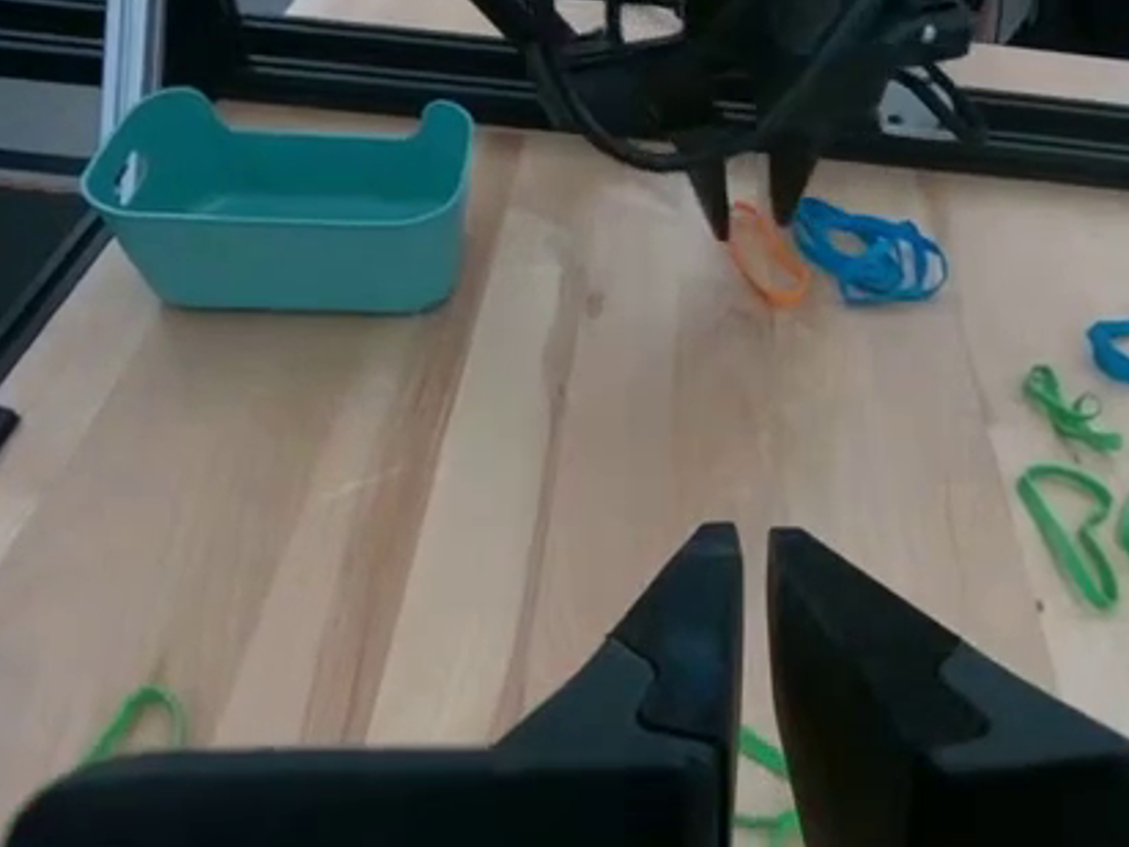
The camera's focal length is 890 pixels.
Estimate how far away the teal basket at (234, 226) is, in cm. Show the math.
True span ≈ 15.2 cm
Edge pixels: (85, 193), (463, 212)
Span in the image = √((463 − 85)² + (212 − 193)²) = 378 px
Distance from the camera = focal length × true span / span in the image = 890 × 15.2 / 378 = 35.8 cm
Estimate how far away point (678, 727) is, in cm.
6.0
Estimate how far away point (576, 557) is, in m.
0.329
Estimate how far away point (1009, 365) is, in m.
0.425
